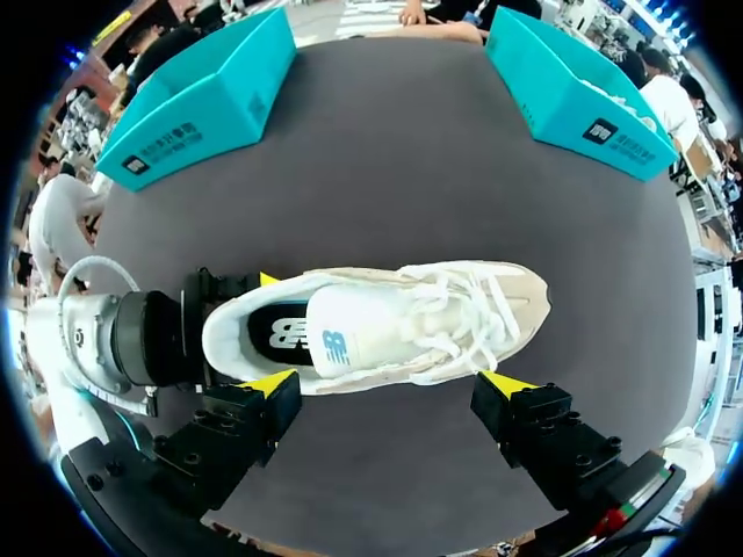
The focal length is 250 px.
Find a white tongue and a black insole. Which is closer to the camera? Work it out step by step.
White tongue: pixel (362, 327), depth ≈ 15.4 cm
Black insole: pixel (276, 325), depth ≈ 19.6 cm
Compare the depths: 15.4 < 19.6
Closer to the camera: white tongue
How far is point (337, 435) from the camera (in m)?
0.225
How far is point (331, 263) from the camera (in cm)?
25.1
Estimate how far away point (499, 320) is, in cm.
15.4
